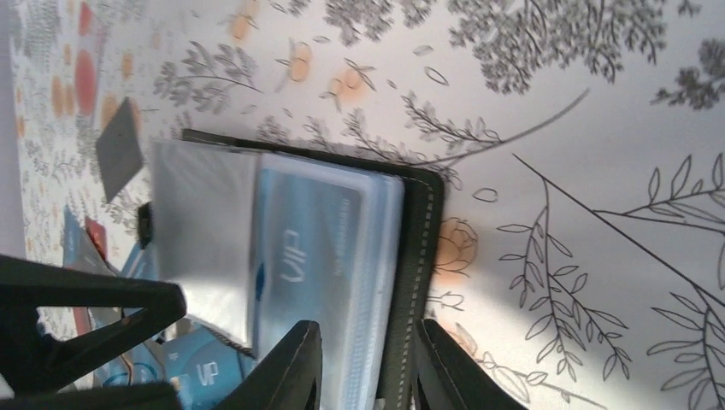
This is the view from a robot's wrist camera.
Prompt: After exchanging the two side halves of this picture, would the right half contain the black card @ (119,155)?
Response: yes

Prompt: Which direction, right or left, do you sweep the red credit card @ (94,228) to get it farther from the gripper, as the camera sees it?
Response: left

Prompt: If the image is revealed gradually from the bottom up, which of the red credit card @ (94,228) or the black card @ (119,155) appears first?
Response: the red credit card

